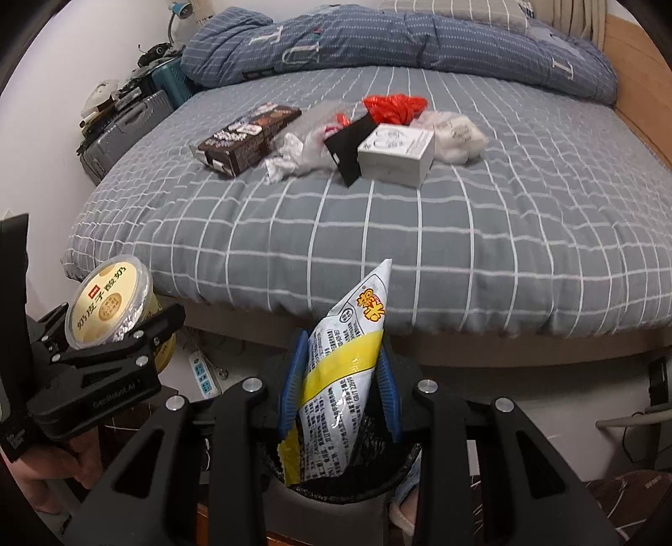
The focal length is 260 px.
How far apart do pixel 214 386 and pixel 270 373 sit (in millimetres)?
730

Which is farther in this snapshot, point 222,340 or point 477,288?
point 222,340

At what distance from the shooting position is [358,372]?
9.7 centimetres

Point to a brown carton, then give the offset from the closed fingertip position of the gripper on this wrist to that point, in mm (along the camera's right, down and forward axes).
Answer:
[248,139], offset (-127, -216, 167)

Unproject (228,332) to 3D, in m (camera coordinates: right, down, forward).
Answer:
(-0.224, 0.115, 0.463)

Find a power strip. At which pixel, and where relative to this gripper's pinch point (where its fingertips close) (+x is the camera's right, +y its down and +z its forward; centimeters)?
(204, 374), offset (-42.7, 27.3, 54.2)

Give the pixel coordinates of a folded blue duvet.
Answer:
(378,42)

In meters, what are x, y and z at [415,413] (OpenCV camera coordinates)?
(0.022, 0.042, 0.067)

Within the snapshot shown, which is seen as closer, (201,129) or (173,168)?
(173,168)

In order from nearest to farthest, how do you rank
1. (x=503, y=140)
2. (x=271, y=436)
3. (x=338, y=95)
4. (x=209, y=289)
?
1. (x=271, y=436)
2. (x=209, y=289)
3. (x=503, y=140)
4. (x=338, y=95)

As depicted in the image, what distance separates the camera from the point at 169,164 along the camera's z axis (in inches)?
16.08

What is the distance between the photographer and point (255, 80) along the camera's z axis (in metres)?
0.772

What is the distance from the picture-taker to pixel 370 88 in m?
0.510

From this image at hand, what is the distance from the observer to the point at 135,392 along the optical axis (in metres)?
0.080

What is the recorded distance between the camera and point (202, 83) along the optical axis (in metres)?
0.807

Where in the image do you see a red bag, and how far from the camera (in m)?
[395,107], 0.302 m

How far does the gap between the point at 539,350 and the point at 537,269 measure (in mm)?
202

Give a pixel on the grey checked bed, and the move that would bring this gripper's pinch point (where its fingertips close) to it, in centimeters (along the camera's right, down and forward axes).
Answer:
(420, 235), offset (6.7, -7.0, 9.1)

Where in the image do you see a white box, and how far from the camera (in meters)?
(397, 156), 0.233 meters

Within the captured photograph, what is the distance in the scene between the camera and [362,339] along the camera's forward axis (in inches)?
4.15

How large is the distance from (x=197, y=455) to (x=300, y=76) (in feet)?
3.188

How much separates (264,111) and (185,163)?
0.186 meters

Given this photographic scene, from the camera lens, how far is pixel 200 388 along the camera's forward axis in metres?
0.648
